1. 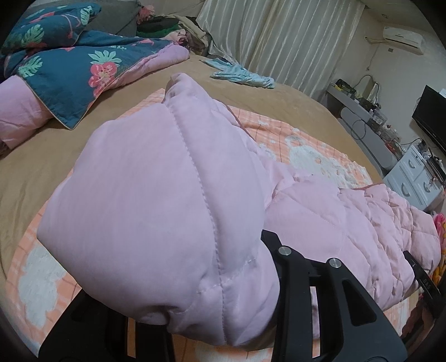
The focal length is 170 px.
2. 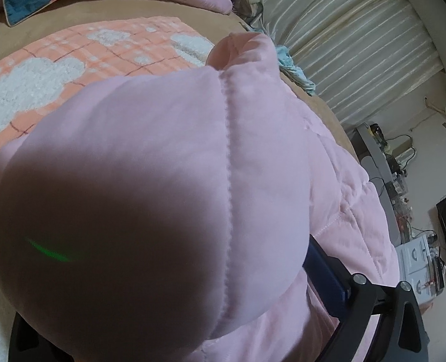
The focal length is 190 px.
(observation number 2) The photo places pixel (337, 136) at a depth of 85.5cm.
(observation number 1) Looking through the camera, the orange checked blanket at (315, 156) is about 52.4cm away.
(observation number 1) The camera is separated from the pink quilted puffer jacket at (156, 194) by 5.4cm.
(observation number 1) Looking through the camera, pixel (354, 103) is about 159.4cm away.
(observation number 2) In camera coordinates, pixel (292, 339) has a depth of 7.1cm.
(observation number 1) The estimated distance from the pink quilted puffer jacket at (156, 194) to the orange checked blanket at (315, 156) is 58.6cm.
